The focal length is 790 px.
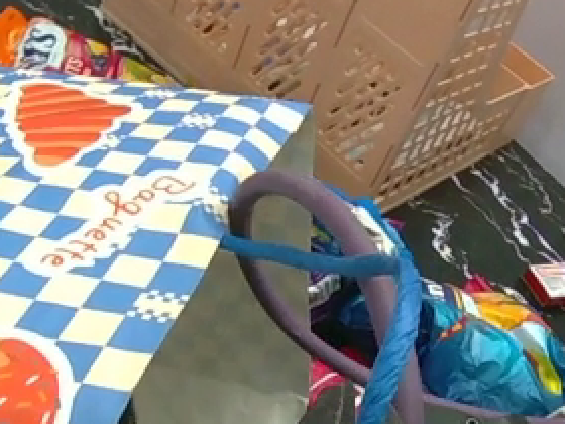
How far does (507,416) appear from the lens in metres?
0.234

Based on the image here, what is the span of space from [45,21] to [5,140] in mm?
430

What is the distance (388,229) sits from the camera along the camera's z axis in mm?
544

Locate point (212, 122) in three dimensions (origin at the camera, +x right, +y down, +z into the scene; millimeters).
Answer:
(-23, -30, 278)

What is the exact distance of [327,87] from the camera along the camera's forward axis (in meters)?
0.633

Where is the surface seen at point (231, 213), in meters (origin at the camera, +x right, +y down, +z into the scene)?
(-0.014, 0.001, 0.235)

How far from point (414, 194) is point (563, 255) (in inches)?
6.47

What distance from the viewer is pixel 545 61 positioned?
0.896 meters

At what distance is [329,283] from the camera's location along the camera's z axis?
0.519 meters

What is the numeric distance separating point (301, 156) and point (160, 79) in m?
0.410

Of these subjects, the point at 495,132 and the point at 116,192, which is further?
the point at 495,132

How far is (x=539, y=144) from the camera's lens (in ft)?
2.957

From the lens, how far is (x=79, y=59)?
652 millimetres

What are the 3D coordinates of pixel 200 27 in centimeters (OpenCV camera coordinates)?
(-6.7, -15.4, 70.2)

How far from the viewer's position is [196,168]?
24.8 centimetres

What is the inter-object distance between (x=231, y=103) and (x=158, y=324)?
116 millimetres

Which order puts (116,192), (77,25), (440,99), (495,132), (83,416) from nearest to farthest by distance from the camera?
(83,416) < (116,192) < (440,99) < (77,25) < (495,132)

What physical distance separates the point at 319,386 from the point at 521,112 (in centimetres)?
48.9

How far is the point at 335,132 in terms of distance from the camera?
64.1cm

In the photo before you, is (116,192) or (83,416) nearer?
(83,416)

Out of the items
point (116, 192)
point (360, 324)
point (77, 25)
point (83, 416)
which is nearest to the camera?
point (83, 416)

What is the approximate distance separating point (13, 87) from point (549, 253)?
0.574 metres

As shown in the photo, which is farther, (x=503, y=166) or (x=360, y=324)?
(x=503, y=166)
